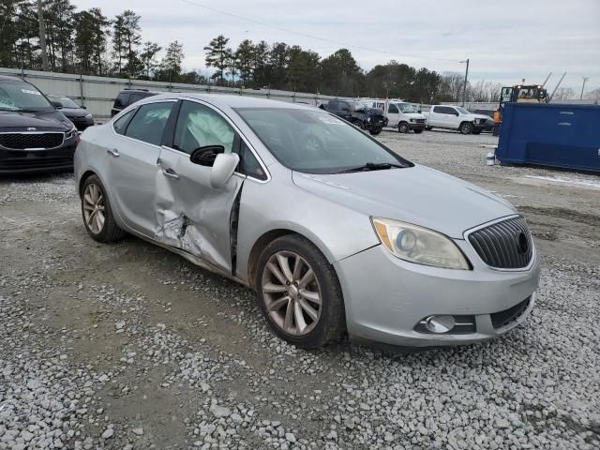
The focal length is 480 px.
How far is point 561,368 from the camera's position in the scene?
301 centimetres

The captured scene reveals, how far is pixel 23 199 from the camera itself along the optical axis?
7.01 m

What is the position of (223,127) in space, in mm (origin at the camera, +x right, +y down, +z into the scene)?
(-591, -751, 3707)

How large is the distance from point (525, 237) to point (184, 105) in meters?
2.89

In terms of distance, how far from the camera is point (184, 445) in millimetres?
2260

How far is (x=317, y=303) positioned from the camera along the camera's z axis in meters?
2.92

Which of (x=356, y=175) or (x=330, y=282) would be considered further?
(x=356, y=175)

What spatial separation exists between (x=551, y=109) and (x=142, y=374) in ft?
42.3

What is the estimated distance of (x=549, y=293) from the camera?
4.19 m

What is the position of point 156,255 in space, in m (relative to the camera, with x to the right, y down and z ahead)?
(-1.41, 0.30, 4.71)

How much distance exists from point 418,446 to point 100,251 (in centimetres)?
363

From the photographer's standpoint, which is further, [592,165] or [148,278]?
[592,165]

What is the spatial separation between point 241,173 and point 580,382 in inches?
99.1

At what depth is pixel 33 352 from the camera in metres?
2.96

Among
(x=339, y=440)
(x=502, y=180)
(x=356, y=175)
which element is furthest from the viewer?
(x=502, y=180)

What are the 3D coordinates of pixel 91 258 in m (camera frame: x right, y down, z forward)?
(-1.99, 0.32, 4.58)

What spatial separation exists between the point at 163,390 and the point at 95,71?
55.8 metres

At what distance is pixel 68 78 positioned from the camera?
2723cm

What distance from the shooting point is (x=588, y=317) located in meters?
3.76

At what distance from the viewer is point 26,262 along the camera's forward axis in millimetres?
4418

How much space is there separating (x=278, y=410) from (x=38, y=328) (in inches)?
72.0

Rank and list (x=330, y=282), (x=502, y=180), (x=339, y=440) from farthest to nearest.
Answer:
(x=502, y=180), (x=330, y=282), (x=339, y=440)
